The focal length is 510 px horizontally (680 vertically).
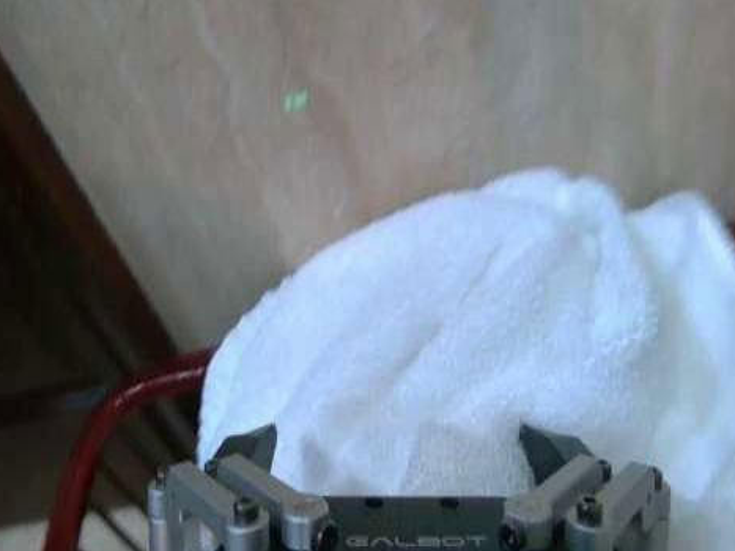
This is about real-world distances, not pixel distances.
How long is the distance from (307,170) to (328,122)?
2.5 cm

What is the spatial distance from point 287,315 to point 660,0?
0.206 metres

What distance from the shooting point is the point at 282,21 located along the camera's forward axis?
231 mm

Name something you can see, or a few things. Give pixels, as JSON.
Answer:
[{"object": "towel", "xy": [542, 340]}]

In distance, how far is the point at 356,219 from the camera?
0.287 m

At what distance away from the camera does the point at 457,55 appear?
0.773 feet

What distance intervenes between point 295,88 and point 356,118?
0.105 feet

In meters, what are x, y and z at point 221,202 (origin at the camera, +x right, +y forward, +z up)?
(-0.082, 0.289, 0.031)

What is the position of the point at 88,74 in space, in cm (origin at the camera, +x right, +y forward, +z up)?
(-13.7, 25.2, 7.4)

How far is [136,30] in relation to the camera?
238 millimetres

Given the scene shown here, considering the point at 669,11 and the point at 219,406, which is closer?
the point at 669,11

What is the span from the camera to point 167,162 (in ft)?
0.911

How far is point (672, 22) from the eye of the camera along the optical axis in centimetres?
22.2

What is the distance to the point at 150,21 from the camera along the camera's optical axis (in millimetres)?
235

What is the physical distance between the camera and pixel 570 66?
235mm

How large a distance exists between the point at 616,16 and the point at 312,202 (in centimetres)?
16.3

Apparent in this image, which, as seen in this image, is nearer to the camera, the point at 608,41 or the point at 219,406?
the point at 608,41

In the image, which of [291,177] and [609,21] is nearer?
[609,21]
